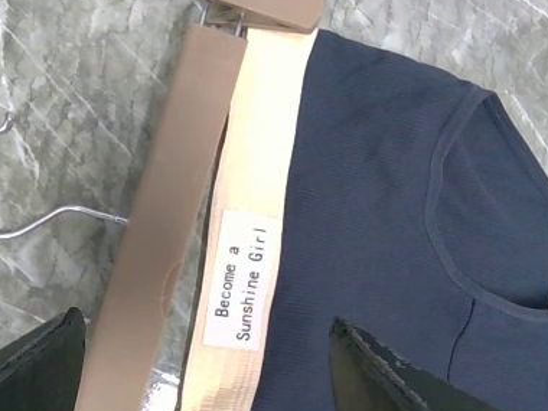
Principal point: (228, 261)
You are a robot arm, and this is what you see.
1. How is the label positioned relative to the camera? Give its x, y, z in centimetres, where the axes are x right, y down, z forward.
1.0, -1.2, 27.2
